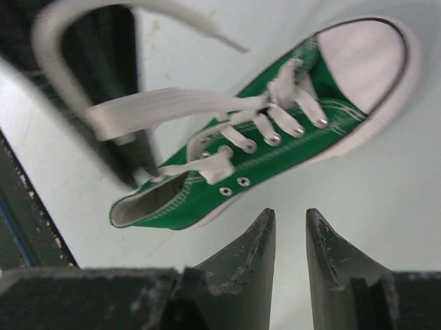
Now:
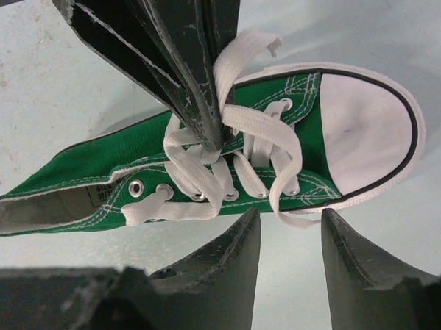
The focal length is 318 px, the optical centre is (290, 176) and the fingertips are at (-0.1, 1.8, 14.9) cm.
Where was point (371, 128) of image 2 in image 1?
[366, 49]
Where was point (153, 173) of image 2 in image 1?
[214, 142]
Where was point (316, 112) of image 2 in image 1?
[320, 58]
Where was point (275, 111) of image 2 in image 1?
[289, 69]
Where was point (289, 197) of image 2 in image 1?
[322, 130]
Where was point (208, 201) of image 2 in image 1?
[259, 149]
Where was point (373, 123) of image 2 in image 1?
[366, 45]
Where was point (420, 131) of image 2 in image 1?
[407, 36]
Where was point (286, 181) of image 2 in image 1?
[313, 114]
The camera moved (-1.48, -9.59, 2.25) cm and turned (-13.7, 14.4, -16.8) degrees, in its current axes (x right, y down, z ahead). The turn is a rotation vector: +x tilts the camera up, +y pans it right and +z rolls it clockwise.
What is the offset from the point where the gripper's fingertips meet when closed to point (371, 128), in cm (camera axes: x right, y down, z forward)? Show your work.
Same point in image 1: (366, 49)
Lens distortion: small
With the camera's turn undone = (366, 49) rotated by (13.7, -14.4, 16.8) degrees = (337, -22)
Disparity in y = -22 - 128 = -150 px
Pixels from centre = -22 - 176 = -198 px
Depth = (focal length * move down - pixels from centre * move ahead) / disparity = (318 * (-9.59) - (-198) * 2.25) / (-150) = (-3049.62 - (-445.5)) / (-150) = -2604.12 / (-150) = 17.4 cm
Right of the camera = (x - centre x) * depth / focal length = (371 - 290) * 17.4 / 318 = 4.4 cm
Down from the camera = (y - centre y) * depth / focal length = (128 - 176) * 17.4 / 318 = -2.6 cm
Offset = (right, down, depth) - fingertips = (4.4, -2.6, 17.4) - (-0.1, 1.8, 14.9) = (4.5, -4.4, 2.5) cm
Between the fingers? no
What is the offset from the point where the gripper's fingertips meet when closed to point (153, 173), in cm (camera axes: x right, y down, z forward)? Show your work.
Same point in image 1: (214, 142)
Lens distortion: small
With the camera's turn undone = (214, 142) rotated by (13.7, -14.4, 16.8) degrees = (142, 17)
Disparity in y = 17 - 173 = -156 px
Pixels from centre = 17 - 176 = -159 px
Depth = (focal length * move down - pixels from centre * move ahead) / disparity = (318 * (-9.59) - (-159) * 2.25) / (-156) = (-3049.62 - (-357.75)) / (-156) = -2691.87 / (-156) = 17.3 cm
Right of the camera = (x - centre x) * depth / focal length = (153 - 290) * 17.3 / 318 = -7.5 cm
Down from the camera = (y - centre y) * depth / focal length = (173 - 176) * 17.3 / 318 = -0.2 cm
Offset = (right, down, depth) - fingertips = (-7.5, -0.2, 17.3) - (-0.1, 1.8, 14.9) = (-7.4, -2.0, 2.4) cm
Between the fingers? no
